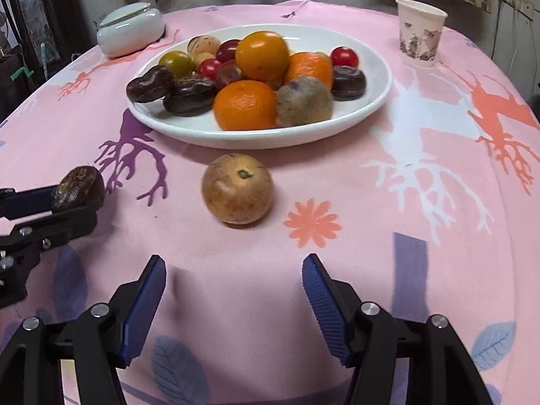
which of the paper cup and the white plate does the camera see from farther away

The paper cup

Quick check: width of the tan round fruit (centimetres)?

About 4.0 cm

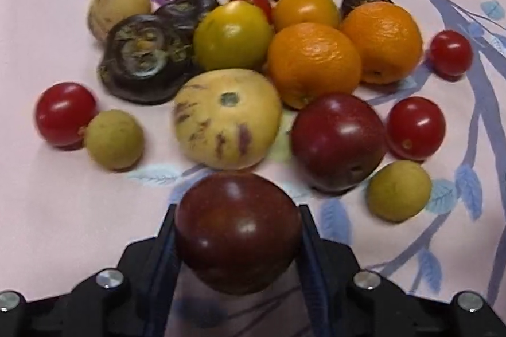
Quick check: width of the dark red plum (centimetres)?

About 3.5 cm

